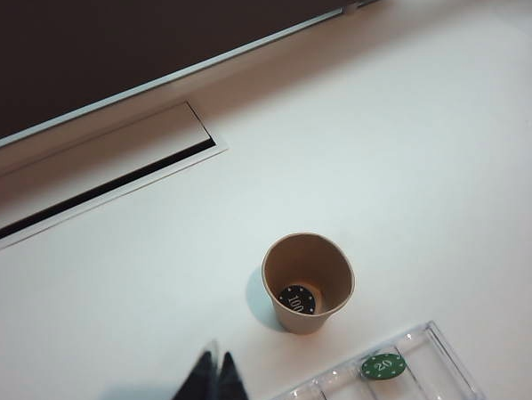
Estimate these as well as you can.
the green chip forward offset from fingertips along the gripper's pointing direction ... 0.184 meters.
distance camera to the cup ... 0.385 meters.
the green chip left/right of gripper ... Right.
